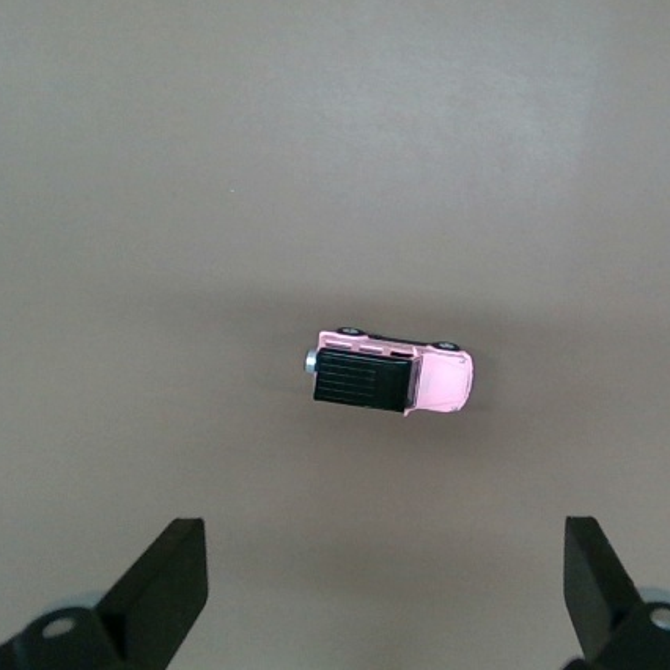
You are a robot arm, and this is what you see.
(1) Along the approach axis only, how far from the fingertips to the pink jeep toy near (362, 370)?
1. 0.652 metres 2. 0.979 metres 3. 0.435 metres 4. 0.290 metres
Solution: 4. 0.290 metres
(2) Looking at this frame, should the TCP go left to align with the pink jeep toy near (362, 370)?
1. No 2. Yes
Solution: 2. Yes
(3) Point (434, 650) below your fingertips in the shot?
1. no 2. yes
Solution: 2. yes
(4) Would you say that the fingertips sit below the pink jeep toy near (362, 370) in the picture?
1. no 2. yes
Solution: 2. yes
